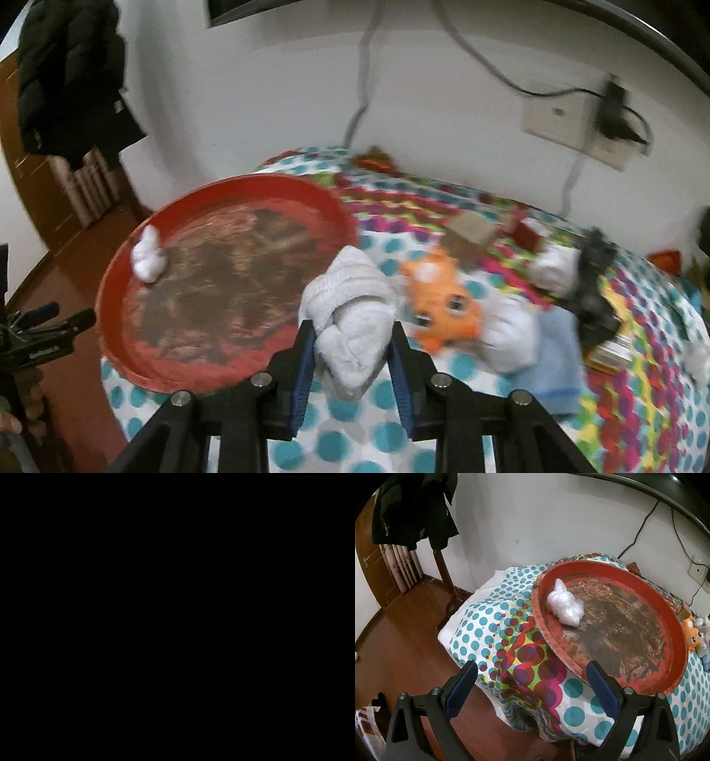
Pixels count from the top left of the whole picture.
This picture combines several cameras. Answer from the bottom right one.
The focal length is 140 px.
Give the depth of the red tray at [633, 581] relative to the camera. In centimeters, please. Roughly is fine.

28 centimeters

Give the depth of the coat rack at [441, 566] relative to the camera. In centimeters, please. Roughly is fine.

68 centimeters

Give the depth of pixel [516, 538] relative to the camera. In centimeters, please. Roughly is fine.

56 centimeters

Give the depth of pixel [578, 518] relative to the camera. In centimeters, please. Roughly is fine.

37 centimeters

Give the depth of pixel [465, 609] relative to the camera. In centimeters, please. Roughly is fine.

42 centimeters

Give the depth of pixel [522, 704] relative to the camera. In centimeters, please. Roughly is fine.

25 centimeters

